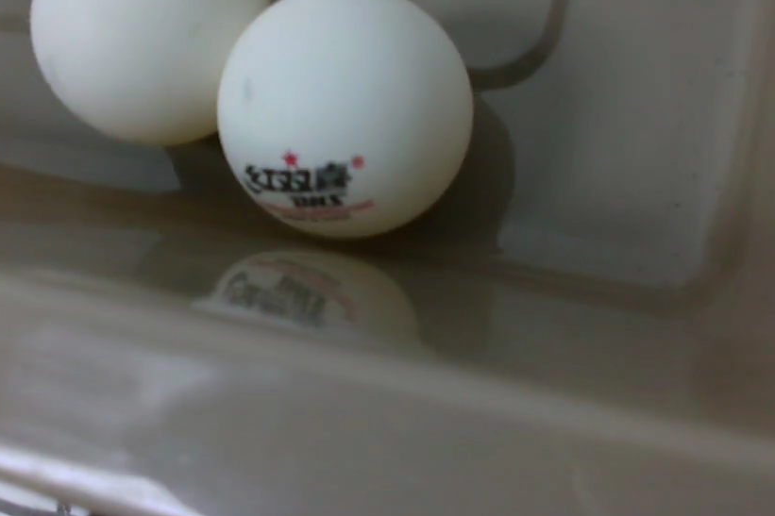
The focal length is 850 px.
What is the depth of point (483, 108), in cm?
15.4
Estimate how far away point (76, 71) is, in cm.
13.4
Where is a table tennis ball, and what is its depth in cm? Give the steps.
Position in the image: (343, 88)
Endpoints: (218, 110), (472, 110)
Size in the image = 472 - 218 = 254 px
Real size: about 3.7 cm
Distance from the camera = focal length * real size / size in the image = 850 * 3.7 / 254 = 12.4 cm
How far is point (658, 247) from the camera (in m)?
0.140
